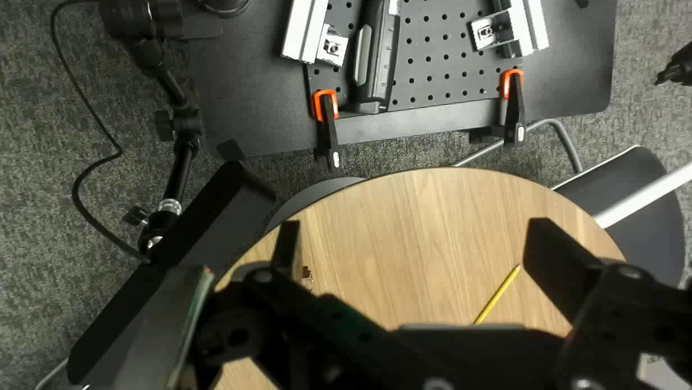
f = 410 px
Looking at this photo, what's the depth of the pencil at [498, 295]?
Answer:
73.2 cm.
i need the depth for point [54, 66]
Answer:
113.6 cm.
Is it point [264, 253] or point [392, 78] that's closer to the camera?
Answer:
That would be point [392, 78].
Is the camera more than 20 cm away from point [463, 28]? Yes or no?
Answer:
Yes
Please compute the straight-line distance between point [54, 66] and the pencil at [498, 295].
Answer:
roughly 126.5 cm
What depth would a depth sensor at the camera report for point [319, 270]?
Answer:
About 64.7 cm from the camera.
